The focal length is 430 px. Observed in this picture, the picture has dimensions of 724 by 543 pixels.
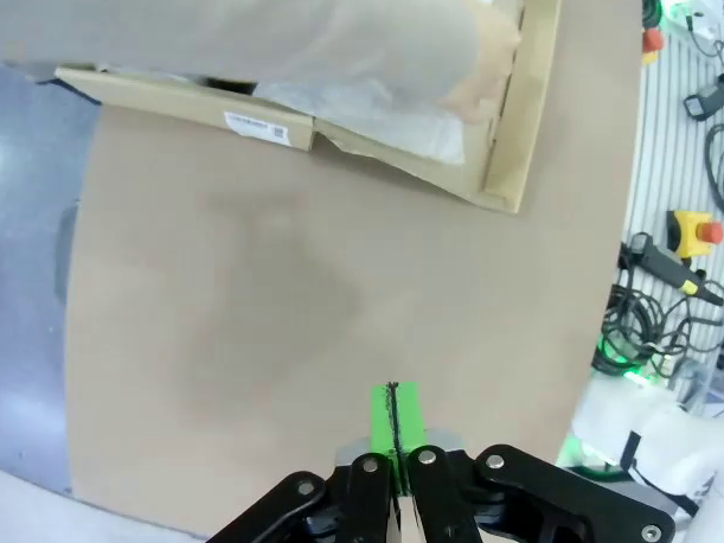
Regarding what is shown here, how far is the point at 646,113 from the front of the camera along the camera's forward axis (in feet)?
1.896

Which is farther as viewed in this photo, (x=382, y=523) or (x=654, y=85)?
(x=654, y=85)

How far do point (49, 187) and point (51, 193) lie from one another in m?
0.023

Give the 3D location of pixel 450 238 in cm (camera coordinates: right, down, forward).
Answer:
(9.0, -3.4, 42.8)

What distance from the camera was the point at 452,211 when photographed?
425 millimetres

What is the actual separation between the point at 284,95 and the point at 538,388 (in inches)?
16.46

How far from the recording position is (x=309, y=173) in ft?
1.310

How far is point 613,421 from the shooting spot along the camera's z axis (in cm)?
51.8

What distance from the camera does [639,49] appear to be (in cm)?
43.5

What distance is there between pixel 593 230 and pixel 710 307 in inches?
17.17

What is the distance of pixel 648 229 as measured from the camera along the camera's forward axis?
23.69 inches

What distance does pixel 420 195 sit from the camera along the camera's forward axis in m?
0.418

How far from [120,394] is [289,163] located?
0.984ft

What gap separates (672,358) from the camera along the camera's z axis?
595 millimetres

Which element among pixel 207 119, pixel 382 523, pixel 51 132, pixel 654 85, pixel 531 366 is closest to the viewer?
pixel 382 523

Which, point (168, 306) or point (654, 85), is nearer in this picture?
point (168, 306)

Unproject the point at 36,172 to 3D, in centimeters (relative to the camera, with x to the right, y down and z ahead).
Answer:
(-109.1, -34.4, 111.9)
